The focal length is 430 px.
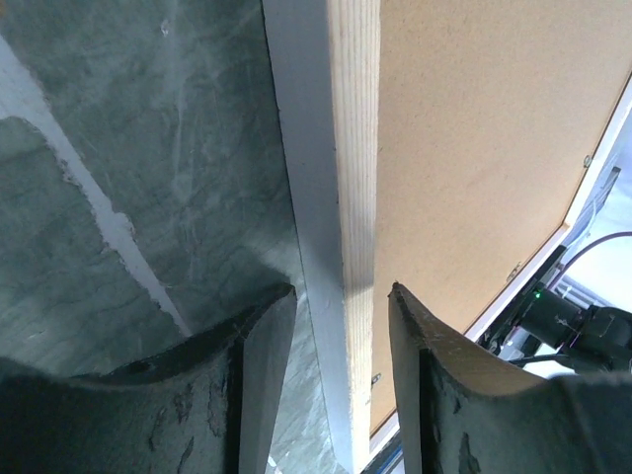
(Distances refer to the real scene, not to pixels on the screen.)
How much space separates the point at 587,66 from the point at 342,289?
22.1 centimetres

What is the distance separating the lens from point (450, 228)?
215 millimetres

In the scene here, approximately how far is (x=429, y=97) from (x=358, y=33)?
0.06 m

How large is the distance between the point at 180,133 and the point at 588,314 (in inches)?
22.41

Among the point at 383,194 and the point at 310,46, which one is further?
the point at 383,194

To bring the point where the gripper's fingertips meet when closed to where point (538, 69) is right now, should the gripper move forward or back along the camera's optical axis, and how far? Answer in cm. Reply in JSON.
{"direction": "forward", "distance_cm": 4.5}

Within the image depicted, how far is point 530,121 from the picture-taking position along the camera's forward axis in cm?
22.1

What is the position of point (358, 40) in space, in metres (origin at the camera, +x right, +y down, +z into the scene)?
(0.009, -0.041, 0.089)

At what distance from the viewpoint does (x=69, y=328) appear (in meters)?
0.10

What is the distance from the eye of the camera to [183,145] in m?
0.09

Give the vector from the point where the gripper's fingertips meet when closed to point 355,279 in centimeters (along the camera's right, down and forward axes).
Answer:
(0.6, -0.4, -0.7)

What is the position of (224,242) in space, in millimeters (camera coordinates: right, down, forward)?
(-24, 1, 118)

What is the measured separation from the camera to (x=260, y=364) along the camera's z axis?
0.10m

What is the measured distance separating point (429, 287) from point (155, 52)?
0.629ft

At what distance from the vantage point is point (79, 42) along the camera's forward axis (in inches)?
2.84

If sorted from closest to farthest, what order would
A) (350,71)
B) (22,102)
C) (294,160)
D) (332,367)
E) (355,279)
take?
(22,102) < (350,71) < (294,160) < (355,279) < (332,367)

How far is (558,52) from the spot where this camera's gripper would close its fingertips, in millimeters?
167

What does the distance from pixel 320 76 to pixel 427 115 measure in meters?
0.07

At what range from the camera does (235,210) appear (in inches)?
4.52

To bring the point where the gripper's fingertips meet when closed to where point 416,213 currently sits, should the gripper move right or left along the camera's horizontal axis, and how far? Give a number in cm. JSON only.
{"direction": "right", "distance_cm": 3.6}

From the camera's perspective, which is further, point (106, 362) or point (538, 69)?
point (538, 69)

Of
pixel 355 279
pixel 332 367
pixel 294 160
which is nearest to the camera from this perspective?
pixel 294 160

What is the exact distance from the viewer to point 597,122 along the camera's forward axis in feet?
1.08

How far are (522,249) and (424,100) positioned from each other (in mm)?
271

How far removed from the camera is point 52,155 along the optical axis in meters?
0.08

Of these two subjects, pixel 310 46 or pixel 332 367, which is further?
pixel 332 367

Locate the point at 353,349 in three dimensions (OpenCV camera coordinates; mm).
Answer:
(15, 45, 171)
